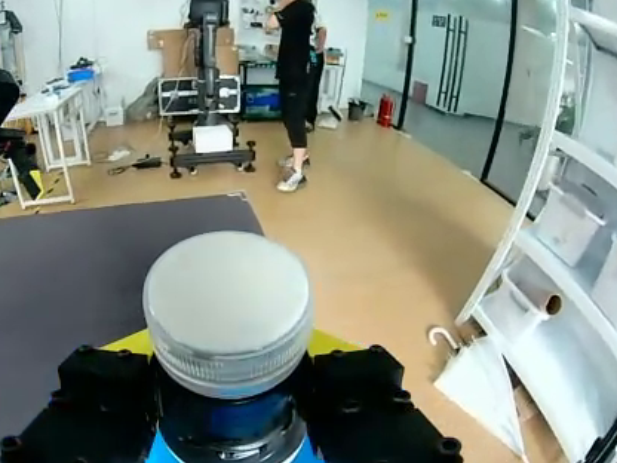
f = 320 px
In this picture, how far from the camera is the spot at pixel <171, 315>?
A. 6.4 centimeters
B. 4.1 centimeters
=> A
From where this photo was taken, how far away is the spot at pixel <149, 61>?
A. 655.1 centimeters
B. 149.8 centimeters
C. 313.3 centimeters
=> C
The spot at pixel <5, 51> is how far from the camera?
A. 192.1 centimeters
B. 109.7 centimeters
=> A
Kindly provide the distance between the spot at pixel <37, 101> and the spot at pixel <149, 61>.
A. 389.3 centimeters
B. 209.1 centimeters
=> B
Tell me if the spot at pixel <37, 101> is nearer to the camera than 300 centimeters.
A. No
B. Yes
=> B
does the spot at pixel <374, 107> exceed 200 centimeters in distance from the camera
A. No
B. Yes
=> B
